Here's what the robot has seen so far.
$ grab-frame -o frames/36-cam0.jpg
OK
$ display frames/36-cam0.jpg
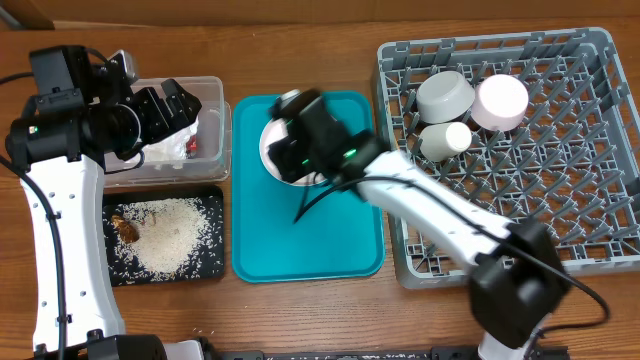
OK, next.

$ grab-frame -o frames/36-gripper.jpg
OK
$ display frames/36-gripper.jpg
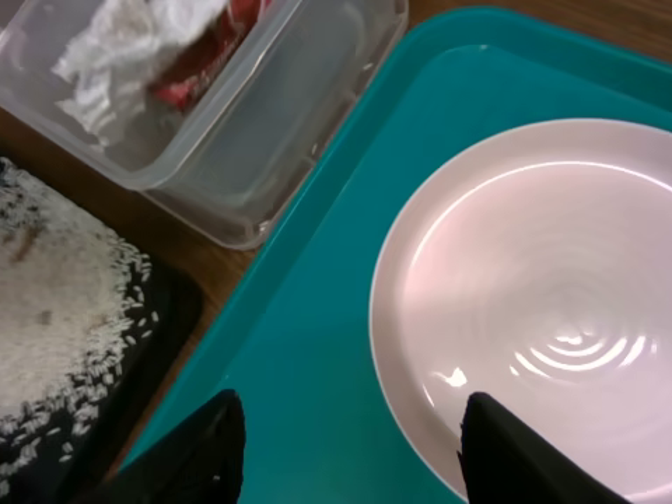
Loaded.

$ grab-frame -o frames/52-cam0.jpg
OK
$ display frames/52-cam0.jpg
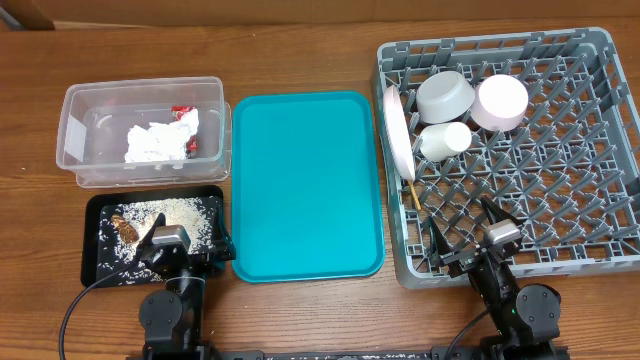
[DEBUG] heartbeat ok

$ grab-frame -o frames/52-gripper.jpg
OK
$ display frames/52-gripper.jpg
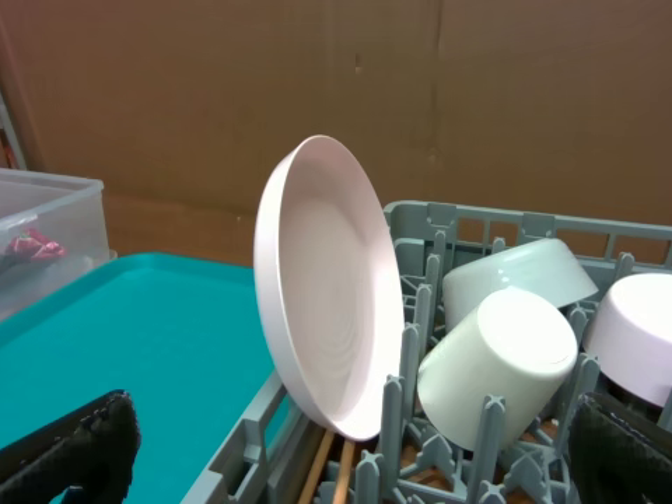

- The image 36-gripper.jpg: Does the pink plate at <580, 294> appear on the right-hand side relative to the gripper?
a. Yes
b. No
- a. Yes
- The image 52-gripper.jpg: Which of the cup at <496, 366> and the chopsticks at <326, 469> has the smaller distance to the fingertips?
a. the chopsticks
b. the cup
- b. the cup
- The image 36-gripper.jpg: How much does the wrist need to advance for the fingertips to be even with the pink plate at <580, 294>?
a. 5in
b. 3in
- a. 5in
